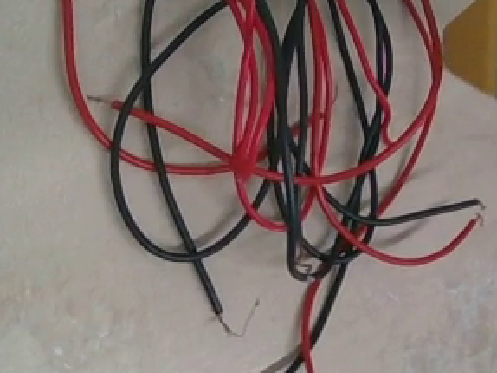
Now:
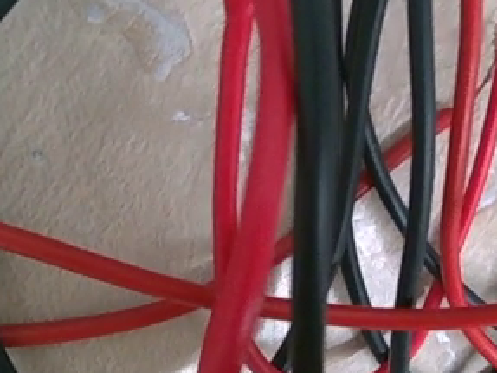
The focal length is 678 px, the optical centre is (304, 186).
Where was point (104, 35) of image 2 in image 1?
[192, 78]
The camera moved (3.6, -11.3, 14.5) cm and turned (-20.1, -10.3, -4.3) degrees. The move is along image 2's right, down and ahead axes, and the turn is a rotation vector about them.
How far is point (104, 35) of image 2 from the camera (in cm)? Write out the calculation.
In image 1: (192, 78)
Lens distortion: small
With the camera's turn undone = (192, 78) rotated by (20.1, 10.3, 4.3) degrees = (329, -194)
Parallax in y = -194 - 35 = -229 px
Pixels from centre = -194 - 186 = -380 px
Depth = (focal length · move down - pixels from centre · move ahead) / parallax = (678 · (-11.3) - (-380) · 14.5) / (-229) = (-7661.4 - (-5510)) / (-229) = -2151.4 / (-229) = 9.4 cm
